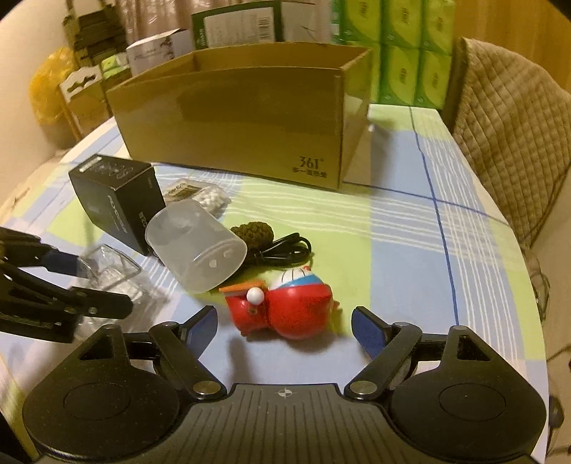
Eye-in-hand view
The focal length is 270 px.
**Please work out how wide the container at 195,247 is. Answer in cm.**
4.9 centimetres

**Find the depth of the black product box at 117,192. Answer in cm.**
18.4 centimetres

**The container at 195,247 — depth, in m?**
0.168 metres

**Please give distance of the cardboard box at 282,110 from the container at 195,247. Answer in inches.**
5.8 inches

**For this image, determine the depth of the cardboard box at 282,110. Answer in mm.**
223 millimetres

